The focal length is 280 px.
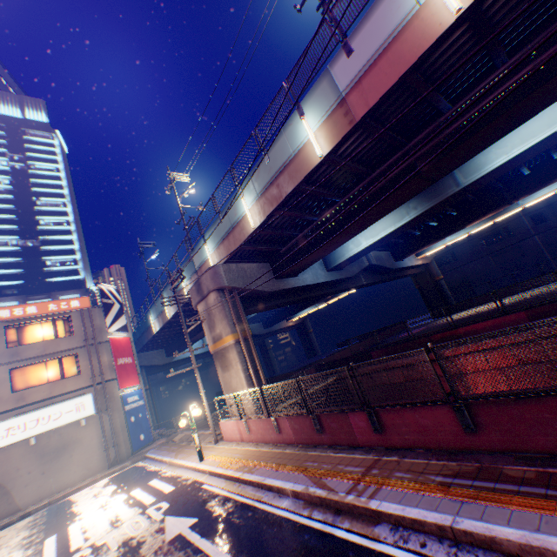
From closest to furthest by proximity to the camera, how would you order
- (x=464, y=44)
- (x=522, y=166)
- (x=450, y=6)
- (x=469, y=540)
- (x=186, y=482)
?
(x=469, y=540), (x=450, y=6), (x=464, y=44), (x=186, y=482), (x=522, y=166)

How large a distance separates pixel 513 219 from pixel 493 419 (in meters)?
44.2

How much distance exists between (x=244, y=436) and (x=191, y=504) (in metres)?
4.06

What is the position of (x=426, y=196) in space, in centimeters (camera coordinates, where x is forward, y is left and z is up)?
(1612, -854, 476)

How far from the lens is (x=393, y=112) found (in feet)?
32.5

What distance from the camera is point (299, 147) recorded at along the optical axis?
11.3 m

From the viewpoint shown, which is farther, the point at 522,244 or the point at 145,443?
the point at 522,244

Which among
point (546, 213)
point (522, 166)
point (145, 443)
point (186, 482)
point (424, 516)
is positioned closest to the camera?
point (424, 516)

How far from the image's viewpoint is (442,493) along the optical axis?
4.94 meters

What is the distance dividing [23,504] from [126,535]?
562 inches

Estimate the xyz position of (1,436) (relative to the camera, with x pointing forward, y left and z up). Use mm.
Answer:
(16875, 16796, -9571)

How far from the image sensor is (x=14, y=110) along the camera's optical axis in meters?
53.0

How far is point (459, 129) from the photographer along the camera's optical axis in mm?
10031

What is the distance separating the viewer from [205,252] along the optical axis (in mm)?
18297

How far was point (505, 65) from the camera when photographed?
341 inches

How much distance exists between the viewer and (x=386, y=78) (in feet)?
27.5

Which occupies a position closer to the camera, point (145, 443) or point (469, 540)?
point (469, 540)

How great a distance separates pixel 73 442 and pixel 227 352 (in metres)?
13.0

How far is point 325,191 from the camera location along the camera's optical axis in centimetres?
1309

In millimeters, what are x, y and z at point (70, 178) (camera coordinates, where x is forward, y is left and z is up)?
(53750, 40229, 19232)

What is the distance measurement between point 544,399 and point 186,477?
41.4 feet

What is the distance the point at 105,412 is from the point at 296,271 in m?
17.3
